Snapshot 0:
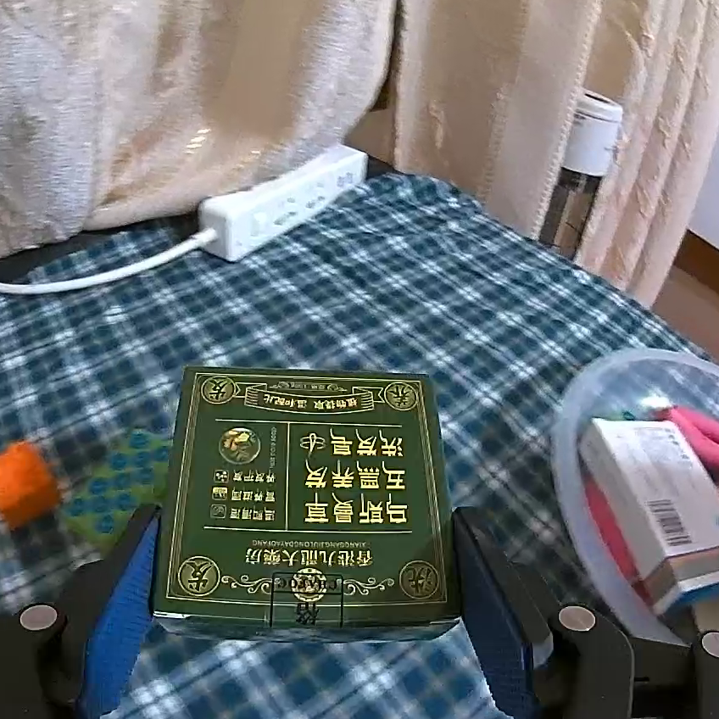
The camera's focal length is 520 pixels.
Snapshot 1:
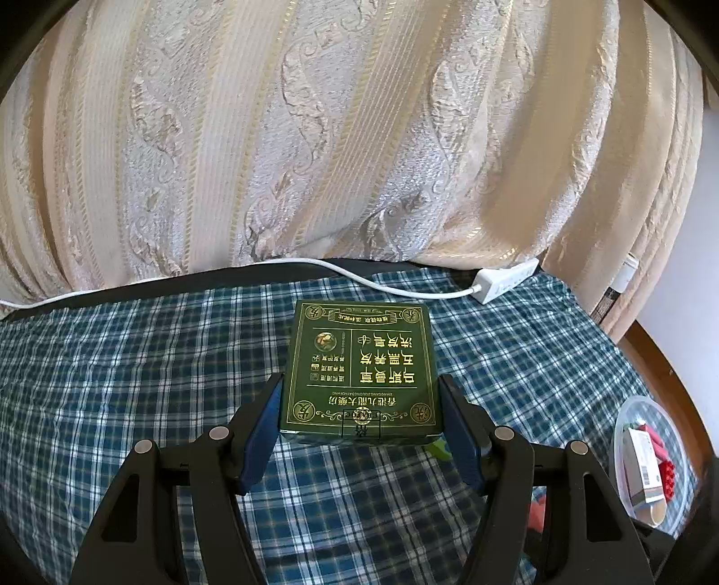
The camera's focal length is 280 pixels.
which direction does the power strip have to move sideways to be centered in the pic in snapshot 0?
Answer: right
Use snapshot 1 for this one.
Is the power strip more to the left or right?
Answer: right
